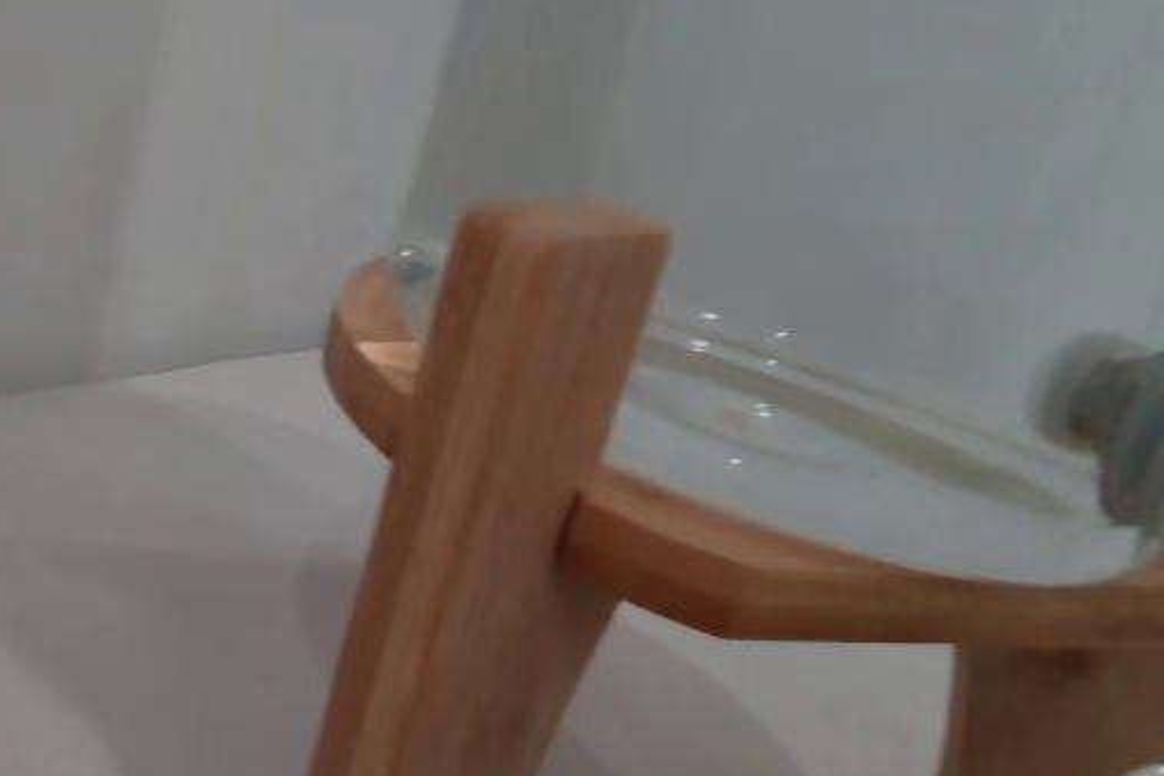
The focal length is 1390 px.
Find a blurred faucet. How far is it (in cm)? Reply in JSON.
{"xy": [1119, 414], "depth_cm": 20.2}
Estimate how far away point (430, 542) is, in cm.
18.1
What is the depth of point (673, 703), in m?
0.35
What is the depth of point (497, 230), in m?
0.17
